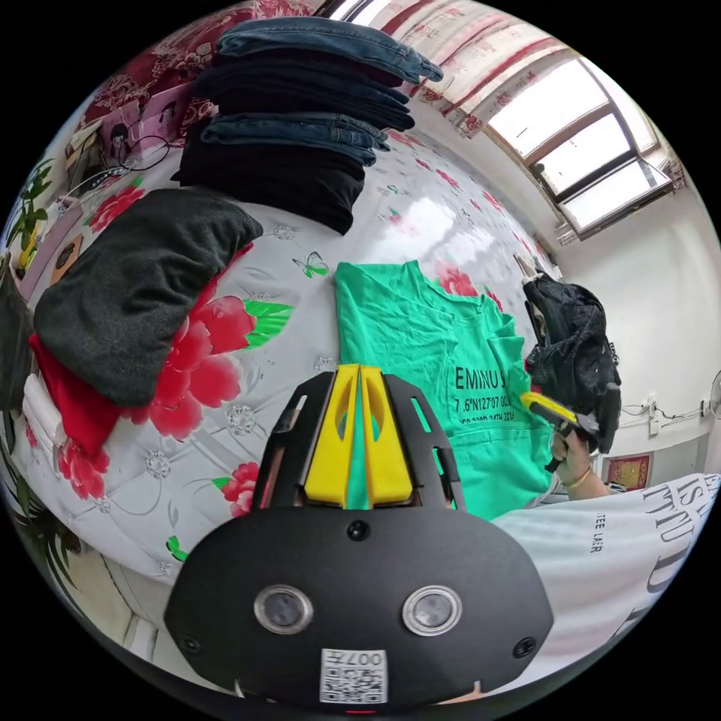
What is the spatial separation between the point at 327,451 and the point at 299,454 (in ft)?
0.03

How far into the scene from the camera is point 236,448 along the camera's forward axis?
0.18 meters

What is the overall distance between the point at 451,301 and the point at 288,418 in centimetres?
39.0

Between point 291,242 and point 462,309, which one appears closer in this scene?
point 291,242

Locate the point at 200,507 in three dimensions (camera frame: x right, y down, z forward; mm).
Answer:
(-164, 142, 147)

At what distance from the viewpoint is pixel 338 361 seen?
25.3 centimetres

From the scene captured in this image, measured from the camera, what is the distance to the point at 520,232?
1016mm

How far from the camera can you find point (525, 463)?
1.183ft

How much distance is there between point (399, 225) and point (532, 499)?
70.4 cm

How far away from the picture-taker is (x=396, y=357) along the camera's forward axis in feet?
0.94

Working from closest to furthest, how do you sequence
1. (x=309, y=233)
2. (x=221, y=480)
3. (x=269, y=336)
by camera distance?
(x=221, y=480) → (x=269, y=336) → (x=309, y=233)

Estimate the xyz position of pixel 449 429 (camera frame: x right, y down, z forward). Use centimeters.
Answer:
(13.3, 9.4, 29.8)

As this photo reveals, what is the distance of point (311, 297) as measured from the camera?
259 mm

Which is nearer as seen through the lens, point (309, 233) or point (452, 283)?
point (309, 233)

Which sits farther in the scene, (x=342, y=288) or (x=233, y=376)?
(x=342, y=288)

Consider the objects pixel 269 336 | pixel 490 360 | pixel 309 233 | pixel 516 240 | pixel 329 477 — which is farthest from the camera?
pixel 516 240

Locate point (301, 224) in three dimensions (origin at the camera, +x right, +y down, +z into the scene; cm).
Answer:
(-9.6, -22.7, 28.4)

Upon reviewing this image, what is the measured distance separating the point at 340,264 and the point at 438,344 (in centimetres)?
19.1

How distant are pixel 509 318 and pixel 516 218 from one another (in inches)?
58.63

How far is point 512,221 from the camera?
99.7 centimetres

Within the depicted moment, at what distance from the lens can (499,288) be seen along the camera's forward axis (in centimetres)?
52.5

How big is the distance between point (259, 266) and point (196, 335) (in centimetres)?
11.7

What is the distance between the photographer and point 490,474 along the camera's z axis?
315 millimetres
